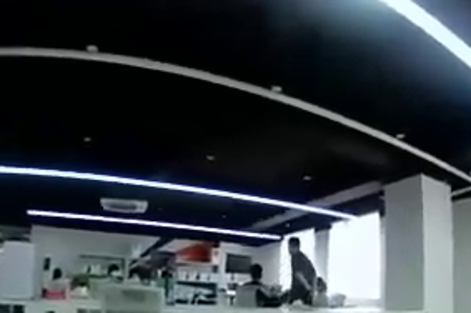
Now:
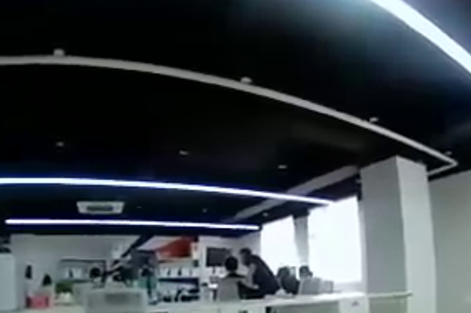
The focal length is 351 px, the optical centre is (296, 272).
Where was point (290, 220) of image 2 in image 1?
[311, 232]
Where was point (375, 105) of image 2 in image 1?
[403, 122]
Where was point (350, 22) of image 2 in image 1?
[381, 37]
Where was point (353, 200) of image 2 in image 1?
[375, 216]
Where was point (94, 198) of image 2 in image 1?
[117, 196]
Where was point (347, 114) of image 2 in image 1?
[373, 128]
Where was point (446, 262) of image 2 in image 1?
[465, 283]
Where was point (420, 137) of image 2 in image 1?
[445, 156]
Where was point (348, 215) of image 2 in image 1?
[370, 231]
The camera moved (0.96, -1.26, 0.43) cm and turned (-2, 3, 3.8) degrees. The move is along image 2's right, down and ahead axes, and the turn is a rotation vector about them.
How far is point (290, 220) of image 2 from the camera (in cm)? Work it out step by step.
Match in image 1: (311, 232)
Lens distortion: small
Corrected for the turn = (311, 232) rotated by (2, -3, -3.8) degrees = (290, 219)
Disparity in y = 219 - 220 = -1 px, too small to triangulate
Depth by eye ≈ 665.2 cm
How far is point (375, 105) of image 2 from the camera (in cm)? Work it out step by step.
Match in image 1: (403, 122)
Lens distortion: too large to triangulate
Depth by eye ≈ 354.2 cm
